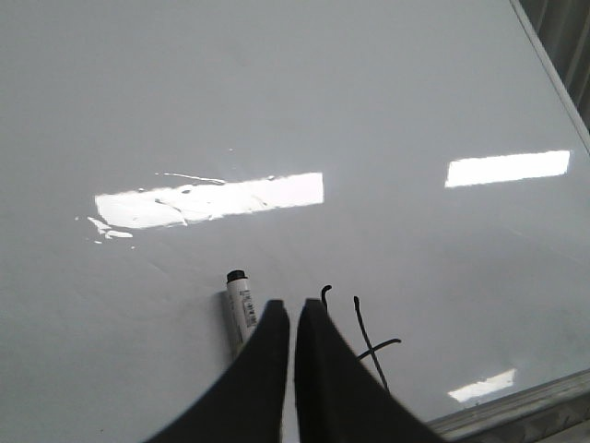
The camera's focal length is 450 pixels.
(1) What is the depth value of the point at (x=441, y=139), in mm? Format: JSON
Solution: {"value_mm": 492}
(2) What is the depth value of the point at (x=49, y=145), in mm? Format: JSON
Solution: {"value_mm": 329}
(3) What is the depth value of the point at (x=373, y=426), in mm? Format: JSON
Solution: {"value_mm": 65}
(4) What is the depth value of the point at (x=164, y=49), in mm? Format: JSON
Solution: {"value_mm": 397}
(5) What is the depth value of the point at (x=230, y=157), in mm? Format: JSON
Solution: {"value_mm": 382}
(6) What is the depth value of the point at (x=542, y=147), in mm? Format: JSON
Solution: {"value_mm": 554}
